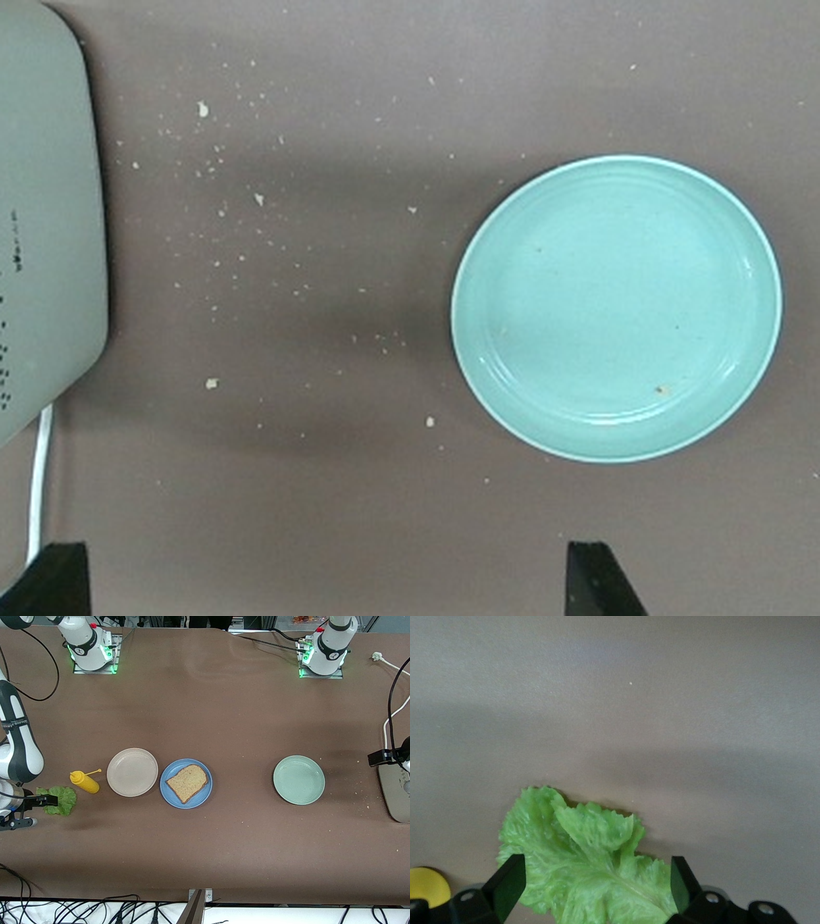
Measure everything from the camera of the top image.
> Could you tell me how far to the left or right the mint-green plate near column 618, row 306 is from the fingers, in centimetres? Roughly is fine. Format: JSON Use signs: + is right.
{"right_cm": 16}
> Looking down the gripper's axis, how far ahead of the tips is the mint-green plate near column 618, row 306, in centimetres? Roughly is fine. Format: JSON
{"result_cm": 35}
